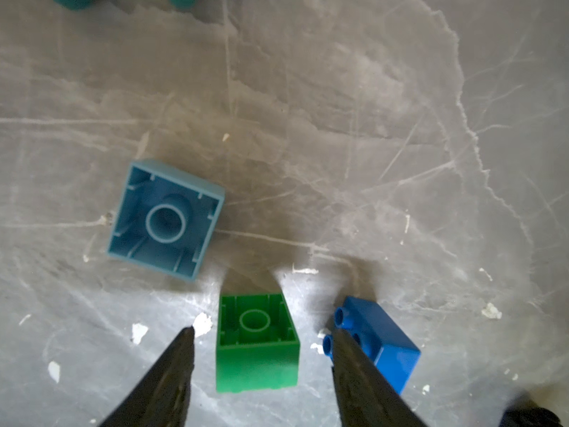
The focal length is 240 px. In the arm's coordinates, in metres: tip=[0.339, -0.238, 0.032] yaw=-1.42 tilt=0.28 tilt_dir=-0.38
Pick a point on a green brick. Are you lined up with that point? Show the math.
Green brick: pixel (259, 344)
Spot straight below the gripper: (259, 342)
Gap right in the picture: about -0.001 m
Gap up in the picture: about 0.002 m
Picture right, in the arm's axes = (cos(yaw), sin(yaw)) = (cos(-1.42), sin(-1.42)) = (0.150, -0.989)
Picture up, in the arm's axes = (-sin(yaw), cos(yaw)) = (0.989, 0.150)
Move = gap right * picture right + gap up * picture up = -0.001 * (0.150, -0.989) + 0.002 * (0.989, 0.150) = (0.002, 0.001) m
New position = tip + move = (0.339, -0.238) + (0.002, 0.001) = (0.341, -0.237) m
Length of the move = sqrt(0.002^2 + 0.001^2) = 0.002 m
Lined up (within 0.02 m)? 0.002 < 0.02, so yes
